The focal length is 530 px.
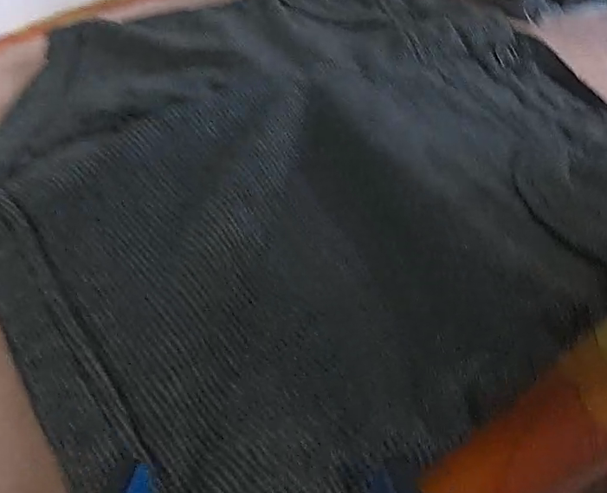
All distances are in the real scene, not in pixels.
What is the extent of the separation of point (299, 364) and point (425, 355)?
47 millimetres

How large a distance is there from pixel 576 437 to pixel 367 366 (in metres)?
0.089

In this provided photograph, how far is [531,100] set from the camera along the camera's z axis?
0.325m

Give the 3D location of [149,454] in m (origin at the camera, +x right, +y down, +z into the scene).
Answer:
(-0.052, 0.070, 0.166)

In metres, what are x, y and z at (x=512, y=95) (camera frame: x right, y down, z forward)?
(0.139, -0.104, 0.327)

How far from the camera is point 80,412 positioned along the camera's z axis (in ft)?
0.578

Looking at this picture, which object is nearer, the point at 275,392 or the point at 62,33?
the point at 275,392

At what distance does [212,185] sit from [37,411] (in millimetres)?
130

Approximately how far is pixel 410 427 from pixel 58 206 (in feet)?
0.628

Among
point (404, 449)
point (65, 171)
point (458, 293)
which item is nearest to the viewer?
point (404, 449)

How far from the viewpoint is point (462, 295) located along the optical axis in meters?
0.203

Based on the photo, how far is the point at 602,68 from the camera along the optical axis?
17.10 inches

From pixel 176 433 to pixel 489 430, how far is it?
0.114 metres

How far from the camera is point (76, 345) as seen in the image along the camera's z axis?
196mm

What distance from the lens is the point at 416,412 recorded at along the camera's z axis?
0.176 metres

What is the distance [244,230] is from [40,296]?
0.096m

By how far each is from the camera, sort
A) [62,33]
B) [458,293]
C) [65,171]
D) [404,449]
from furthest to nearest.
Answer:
[62,33] → [65,171] → [458,293] → [404,449]

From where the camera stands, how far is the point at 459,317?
7.79 inches

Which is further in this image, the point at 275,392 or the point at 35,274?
the point at 35,274

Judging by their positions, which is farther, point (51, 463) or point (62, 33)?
point (62, 33)

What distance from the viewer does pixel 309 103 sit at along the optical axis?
0.961ft

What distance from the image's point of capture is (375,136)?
27.1 cm

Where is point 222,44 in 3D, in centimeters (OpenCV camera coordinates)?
(-5.4, -14.3, 35.3)
